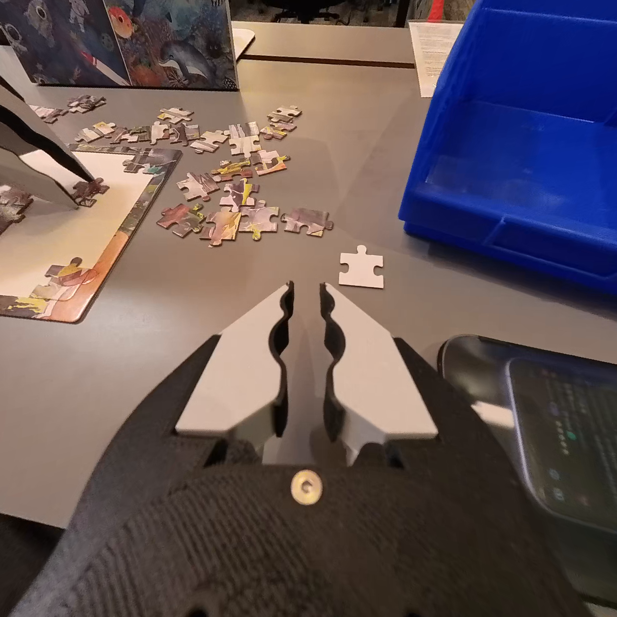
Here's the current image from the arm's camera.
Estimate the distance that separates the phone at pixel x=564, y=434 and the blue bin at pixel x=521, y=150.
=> 0.29 m or so.
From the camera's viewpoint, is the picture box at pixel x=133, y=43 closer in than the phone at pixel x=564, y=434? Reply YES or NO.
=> NO
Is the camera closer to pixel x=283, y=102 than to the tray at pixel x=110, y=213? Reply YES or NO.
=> NO
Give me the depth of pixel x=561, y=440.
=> Close to 0.13 m.
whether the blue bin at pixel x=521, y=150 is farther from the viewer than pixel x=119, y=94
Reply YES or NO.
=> NO
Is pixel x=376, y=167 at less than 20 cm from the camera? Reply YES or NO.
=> NO
